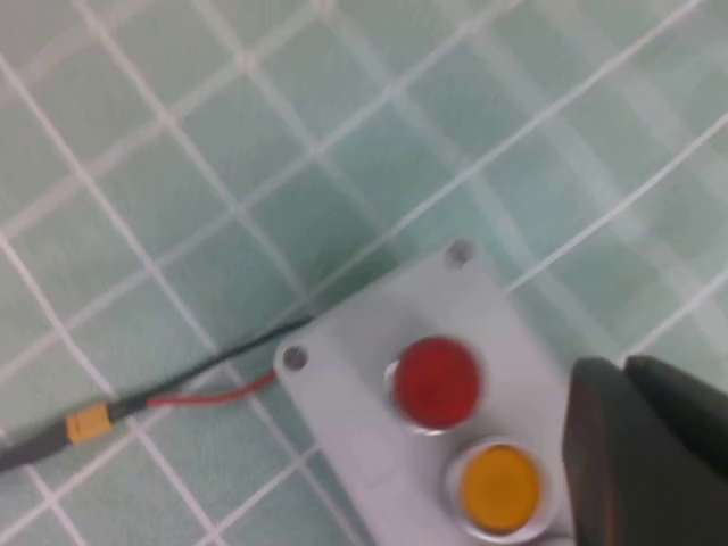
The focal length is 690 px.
point (315, 69) camera distance:
28.5 centimeters
viewer distance to point (712, 67):
28.6 centimeters
point (481, 353) depth value:
20.6 centimeters
camera range to point (346, 147):
28.1 centimeters
distance from camera to point (371, 362):
20.6 centimeters
distant one of point (656, 473), point (396, 57):
point (396, 57)
